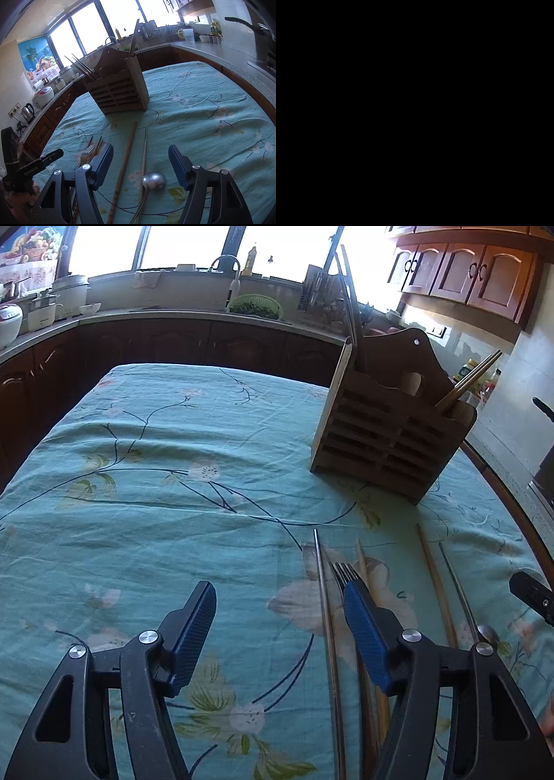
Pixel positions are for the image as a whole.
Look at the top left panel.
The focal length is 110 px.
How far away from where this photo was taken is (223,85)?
0.748 ft

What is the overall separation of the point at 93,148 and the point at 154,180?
155 mm

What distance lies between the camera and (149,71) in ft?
1.450

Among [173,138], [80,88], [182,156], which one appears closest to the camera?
[182,156]

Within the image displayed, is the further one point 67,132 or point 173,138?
point 67,132

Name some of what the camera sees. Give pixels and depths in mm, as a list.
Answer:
- metal chopstick [144,155]: 168 mm
- metal spoon [153,179]: 125 mm
- slatted wooden utensil holder [117,91]: 233 mm
- fork [88,151]: 212 mm

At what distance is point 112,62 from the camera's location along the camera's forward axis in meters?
0.239

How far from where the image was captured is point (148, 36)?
3.654 feet

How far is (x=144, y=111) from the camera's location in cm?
25.5

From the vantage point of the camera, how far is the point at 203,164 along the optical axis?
0.396 feet

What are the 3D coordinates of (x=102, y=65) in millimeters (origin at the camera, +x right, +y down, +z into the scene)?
(-103, -142, 250)

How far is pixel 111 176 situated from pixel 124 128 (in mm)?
109

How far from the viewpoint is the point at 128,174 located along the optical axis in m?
0.150

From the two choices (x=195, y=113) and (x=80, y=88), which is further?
(x=80, y=88)

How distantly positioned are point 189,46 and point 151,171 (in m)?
0.749

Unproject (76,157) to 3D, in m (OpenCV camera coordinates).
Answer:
(-0.155, 0.095, 0.212)

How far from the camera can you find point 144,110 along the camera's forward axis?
25.5 cm

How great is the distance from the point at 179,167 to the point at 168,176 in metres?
0.065
